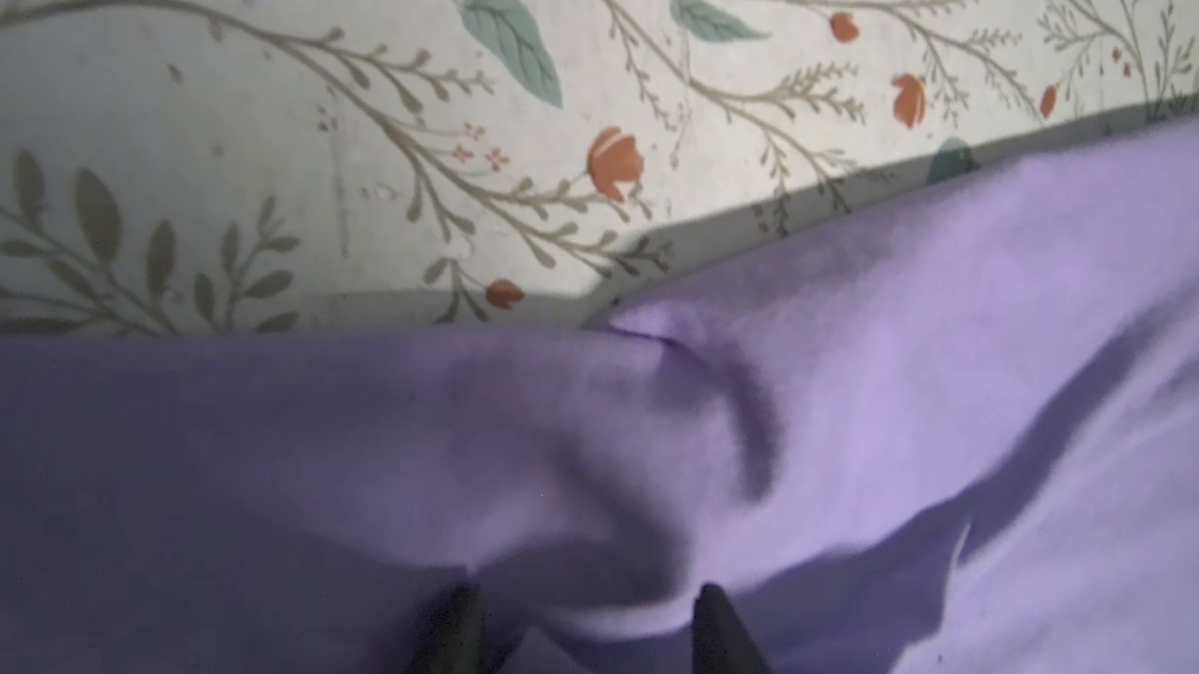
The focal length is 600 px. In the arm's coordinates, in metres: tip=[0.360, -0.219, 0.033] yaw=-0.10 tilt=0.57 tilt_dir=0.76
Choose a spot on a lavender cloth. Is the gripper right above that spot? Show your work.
Lavender cloth: pixel (1030, 433)
Spot straight below the gripper: (563, 602)
Offset right in the image ≈ 0.133 m
Offset up in the image ≈ 0.010 m
Image right, in the arm's axes = (cos(yaw), sin(yaw)) = (cos(-0.10), sin(-0.10)) = (0.995, -0.100)
Image up, in the arm's axes = (-sin(yaw), cos(yaw)) = (0.100, 0.995)
Move = offset right * image right + offset up * image up = 0.133 * (0.995, -0.100) + 0.010 * (0.100, 0.995) = (0.133, -0.003) m
Target = tip + move = (0.360, -0.219) + (0.133, -0.003) = (0.493, -0.222) m
Distance to move = sqrt(0.133^2 + (-0.003)^2) = 0.133 m
Lined up (within 0.02 m)? 0.133 >= 0.02, so no
